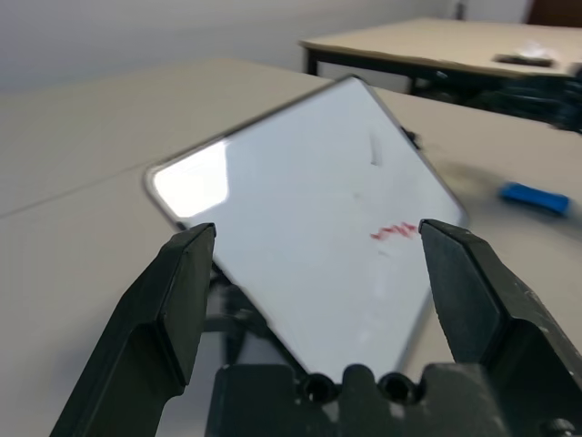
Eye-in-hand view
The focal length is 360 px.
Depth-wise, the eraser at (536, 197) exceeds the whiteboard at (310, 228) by 15.6 cm.
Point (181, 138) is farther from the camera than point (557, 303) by 27.2 cm.
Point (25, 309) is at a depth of 28.0 cm.
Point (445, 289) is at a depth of 10.0 cm.
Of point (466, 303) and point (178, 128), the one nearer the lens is point (466, 303).
